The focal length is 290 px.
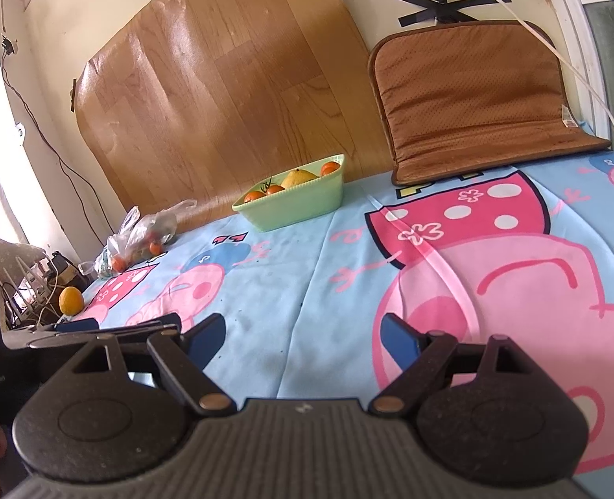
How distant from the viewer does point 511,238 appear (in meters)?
0.198

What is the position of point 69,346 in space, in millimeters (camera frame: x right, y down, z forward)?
(-121, 50, 107)

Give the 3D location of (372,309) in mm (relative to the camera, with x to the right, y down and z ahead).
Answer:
(48, 43, 207)

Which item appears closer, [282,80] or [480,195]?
[480,195]

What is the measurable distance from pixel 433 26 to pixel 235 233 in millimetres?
497

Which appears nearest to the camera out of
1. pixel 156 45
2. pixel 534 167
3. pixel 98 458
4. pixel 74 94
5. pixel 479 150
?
pixel 98 458

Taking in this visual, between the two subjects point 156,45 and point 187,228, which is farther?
point 187,228

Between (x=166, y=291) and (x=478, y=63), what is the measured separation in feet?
2.023

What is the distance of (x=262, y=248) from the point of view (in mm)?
380

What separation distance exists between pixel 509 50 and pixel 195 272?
2.094 feet

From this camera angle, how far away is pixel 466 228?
0.237 meters

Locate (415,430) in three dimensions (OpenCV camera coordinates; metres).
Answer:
(0.022, 0.036, 0.048)

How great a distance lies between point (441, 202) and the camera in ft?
0.977

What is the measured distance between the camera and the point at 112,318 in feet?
1.253

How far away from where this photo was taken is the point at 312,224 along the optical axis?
1.264 feet

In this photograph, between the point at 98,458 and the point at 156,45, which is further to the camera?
the point at 156,45

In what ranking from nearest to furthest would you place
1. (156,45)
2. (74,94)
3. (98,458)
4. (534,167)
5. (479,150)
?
(98,458) < (534,167) < (479,150) < (156,45) < (74,94)

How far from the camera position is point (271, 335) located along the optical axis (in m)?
0.225

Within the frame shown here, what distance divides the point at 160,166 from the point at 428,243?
0.653 metres

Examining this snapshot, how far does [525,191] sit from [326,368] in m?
0.265

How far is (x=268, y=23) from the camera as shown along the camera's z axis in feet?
1.312

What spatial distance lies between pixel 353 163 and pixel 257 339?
0.411m

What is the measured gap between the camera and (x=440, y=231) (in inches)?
9.86
